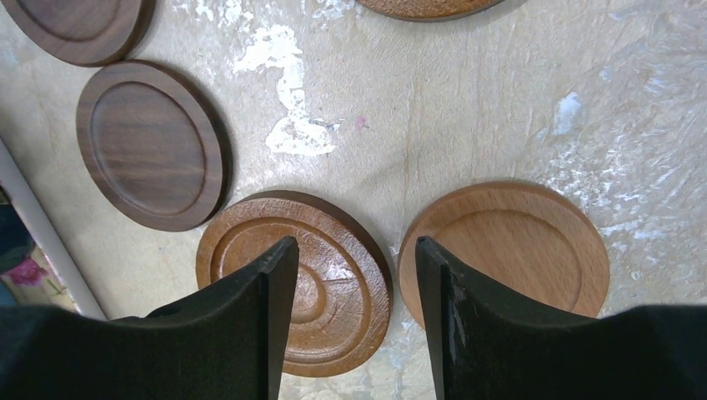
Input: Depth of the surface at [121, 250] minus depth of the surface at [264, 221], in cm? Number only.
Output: 4.4
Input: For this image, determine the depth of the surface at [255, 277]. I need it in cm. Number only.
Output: 9.8
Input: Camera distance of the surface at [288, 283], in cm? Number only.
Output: 13.0
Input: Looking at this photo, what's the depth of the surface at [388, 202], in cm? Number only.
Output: 17.0
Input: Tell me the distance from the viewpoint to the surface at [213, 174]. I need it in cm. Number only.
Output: 17.9
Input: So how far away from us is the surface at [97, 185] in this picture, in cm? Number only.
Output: 20.1
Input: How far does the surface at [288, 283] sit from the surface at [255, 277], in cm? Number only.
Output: 3.3
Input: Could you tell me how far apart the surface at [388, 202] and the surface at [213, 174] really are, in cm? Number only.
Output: 8.7
